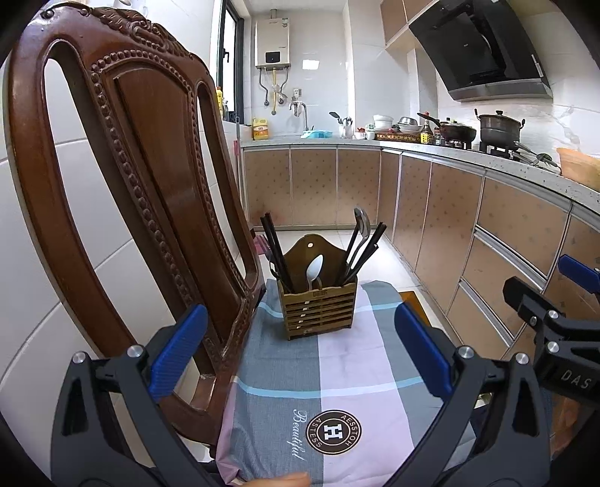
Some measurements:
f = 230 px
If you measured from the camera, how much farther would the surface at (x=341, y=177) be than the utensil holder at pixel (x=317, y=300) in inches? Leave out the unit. 58.3
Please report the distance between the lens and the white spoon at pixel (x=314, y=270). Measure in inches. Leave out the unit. 16.6
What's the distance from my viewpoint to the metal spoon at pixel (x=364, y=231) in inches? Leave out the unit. 16.0
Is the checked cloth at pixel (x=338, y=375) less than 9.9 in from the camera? No
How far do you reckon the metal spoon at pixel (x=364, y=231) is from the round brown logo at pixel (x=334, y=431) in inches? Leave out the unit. 13.7
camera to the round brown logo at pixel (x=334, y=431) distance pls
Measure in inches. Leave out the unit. 9.9
